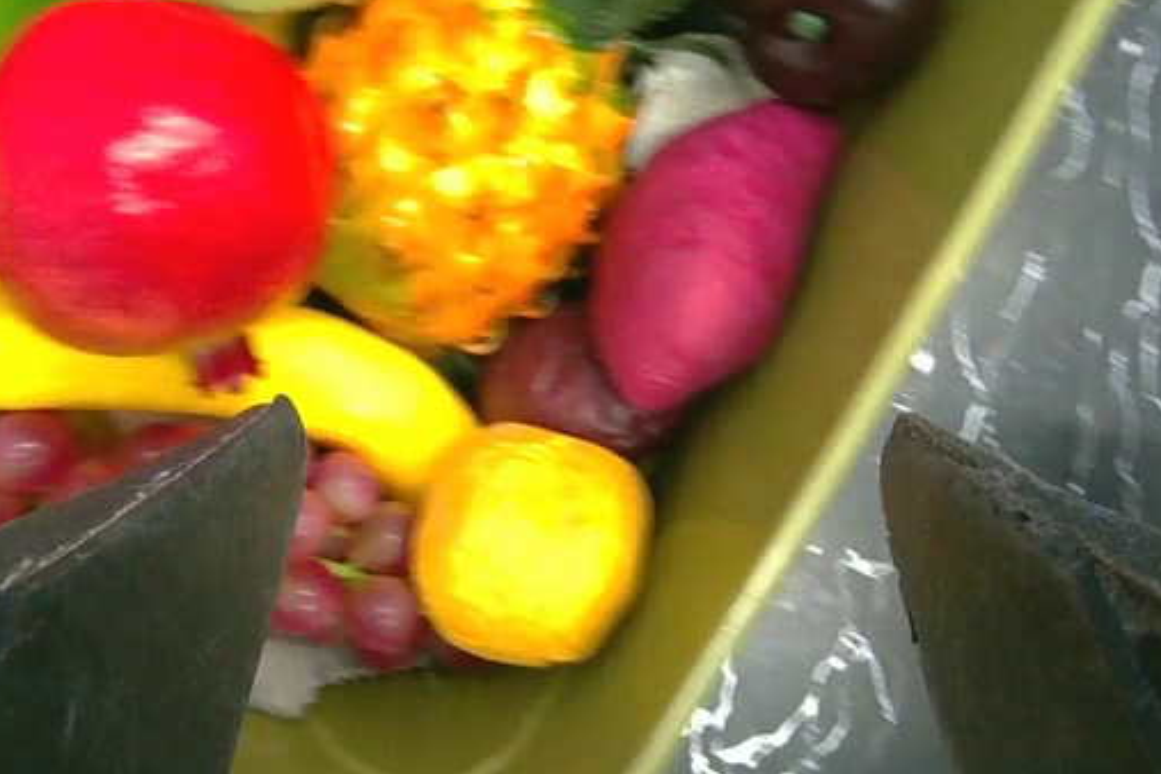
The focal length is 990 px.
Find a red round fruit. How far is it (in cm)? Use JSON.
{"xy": [140, 170], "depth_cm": 17.2}
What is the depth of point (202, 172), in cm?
17.8
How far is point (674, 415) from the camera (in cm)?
27.2
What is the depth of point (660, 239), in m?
0.243
